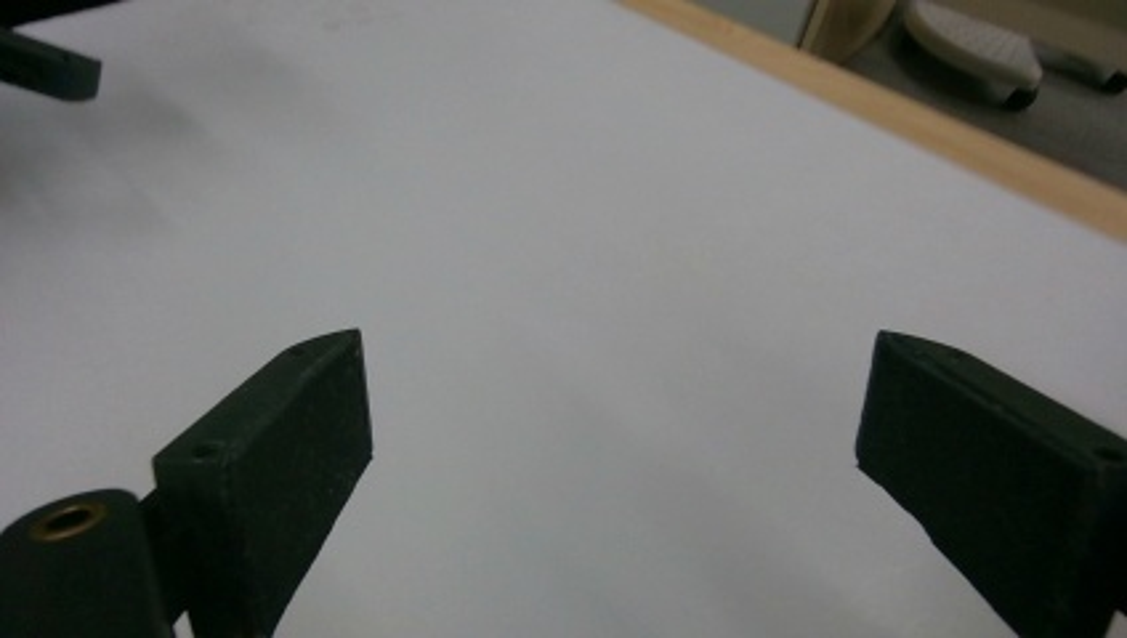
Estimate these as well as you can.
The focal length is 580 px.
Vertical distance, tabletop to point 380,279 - 0.0 cm.
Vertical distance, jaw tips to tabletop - 11.1 cm.
